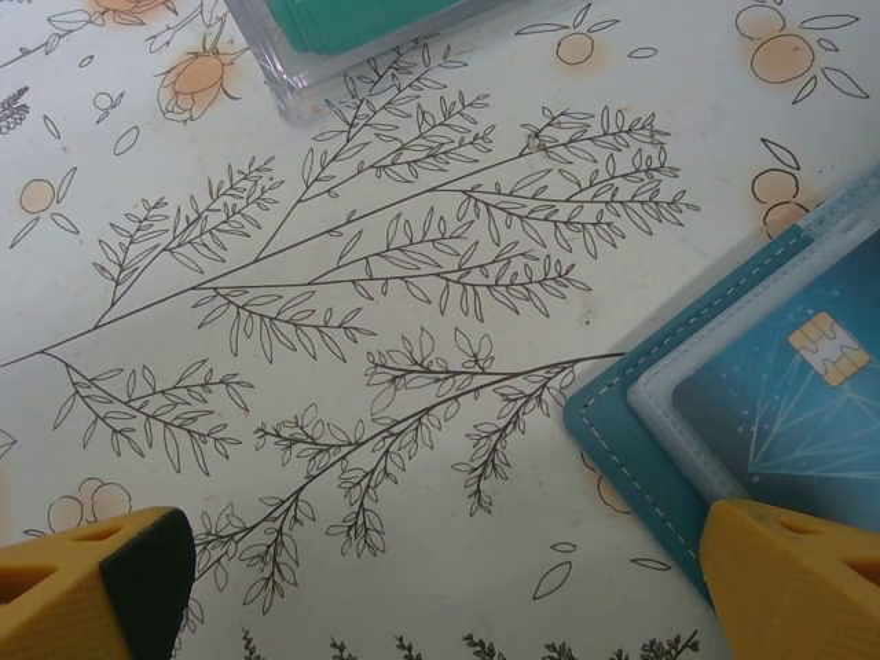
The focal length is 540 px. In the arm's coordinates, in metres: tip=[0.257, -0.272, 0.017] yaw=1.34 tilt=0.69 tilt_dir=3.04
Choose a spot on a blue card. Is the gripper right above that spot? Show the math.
Blue card: pixel (784, 406)
Spot straight below the gripper: (451, 524)
Gap right in the picture: about 0.059 m
Gap up in the picture: about 0.020 m
Picture right, in the arm's axes = (cos(yaw), sin(yaw)) = (cos(1.34), sin(1.34)) = (0.229, 0.973)
Picture up, in the arm's axes = (-sin(yaw), cos(yaw)) = (-0.973, 0.229)
Move = gap right * picture right + gap up * picture up = 0.059 * (0.229, 0.973) + 0.020 * (-0.973, 0.229) = (-0.006, 0.062) m
Goal = tip + move = (0.257, -0.272) + (-0.006, 0.062) = (0.251, -0.210) m
Distance to move = sqrt((-0.006)^2 + 0.062^2) = 0.062 m
Lined up (within 0.02 m)? 0.062 >= 0.02, so no
